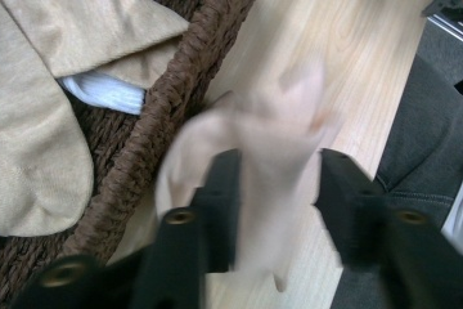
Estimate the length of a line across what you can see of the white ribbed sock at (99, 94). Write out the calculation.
True span ≈ 2.0 cm
Opposite edges: (96, 105), (107, 75)
Span in the image = √((107 - 96)² + (105 - 75)²) = 32 px
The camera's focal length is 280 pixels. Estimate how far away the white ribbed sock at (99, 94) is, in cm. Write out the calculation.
Depth = focal length × true span / span in the image = 280 × 2.0 / 32 = 17.5 cm
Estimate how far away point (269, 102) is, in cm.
21.5
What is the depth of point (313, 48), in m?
0.231
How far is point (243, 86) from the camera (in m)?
0.211
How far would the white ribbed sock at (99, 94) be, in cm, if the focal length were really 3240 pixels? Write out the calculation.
Depth = focal length × true span / span in the image = 3240 × 2.0 / 32 = 202.5 cm
